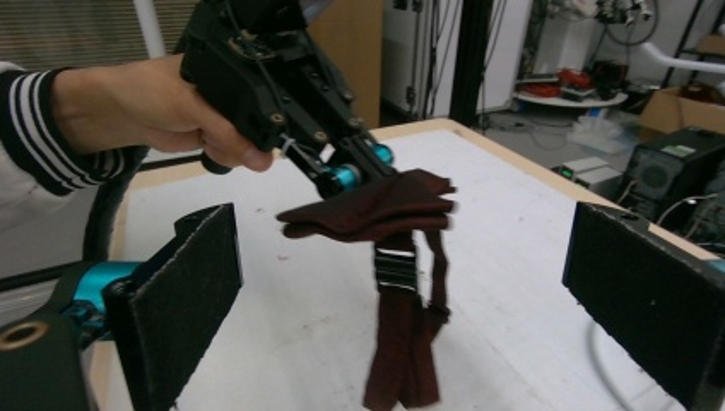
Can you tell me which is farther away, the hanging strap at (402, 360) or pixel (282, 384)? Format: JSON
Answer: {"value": "pixel (282, 384)"}
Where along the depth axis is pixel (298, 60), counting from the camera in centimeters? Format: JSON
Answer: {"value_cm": 19.6}
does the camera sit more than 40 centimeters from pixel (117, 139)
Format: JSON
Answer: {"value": false}
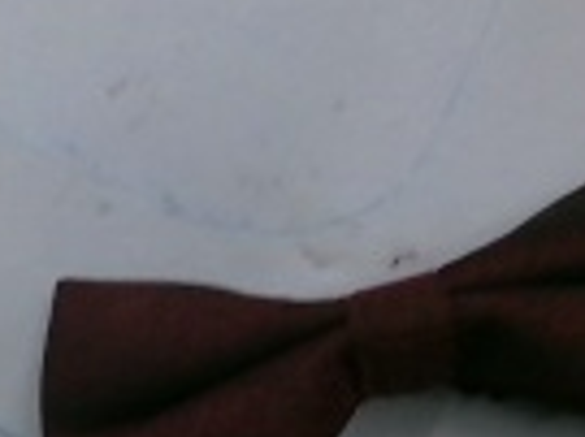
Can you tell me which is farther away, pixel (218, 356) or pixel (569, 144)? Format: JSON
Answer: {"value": "pixel (569, 144)"}
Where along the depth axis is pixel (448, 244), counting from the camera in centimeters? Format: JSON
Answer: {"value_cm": 18.1}
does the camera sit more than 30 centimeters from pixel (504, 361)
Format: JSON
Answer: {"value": false}
